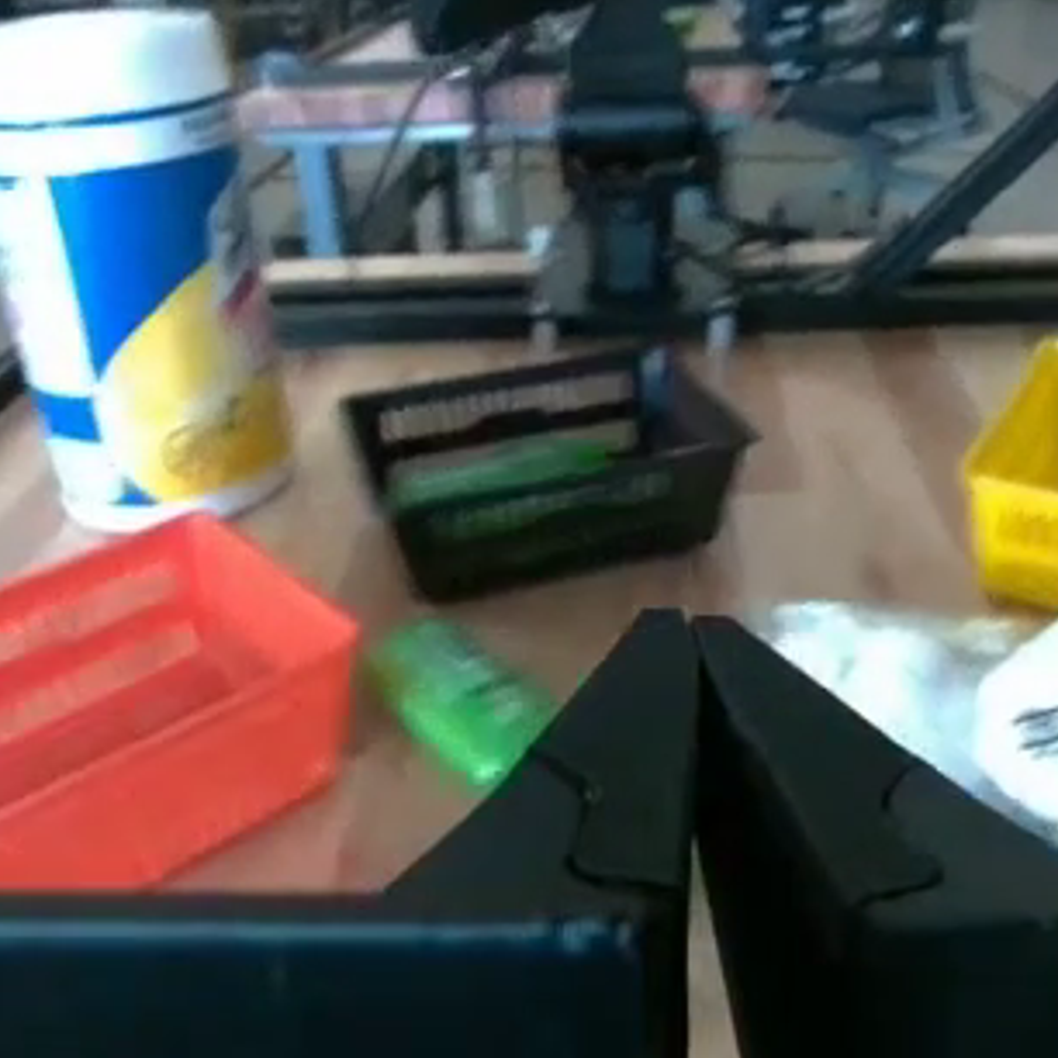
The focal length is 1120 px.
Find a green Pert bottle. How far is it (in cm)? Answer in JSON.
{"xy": [475, 710], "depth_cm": 35.5}
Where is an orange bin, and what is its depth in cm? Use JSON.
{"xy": [43, 741], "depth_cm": 38.4}
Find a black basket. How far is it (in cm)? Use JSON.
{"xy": [520, 534], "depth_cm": 44.5}
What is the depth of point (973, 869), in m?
0.061
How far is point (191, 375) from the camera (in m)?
0.485
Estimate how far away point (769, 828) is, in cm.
7.6
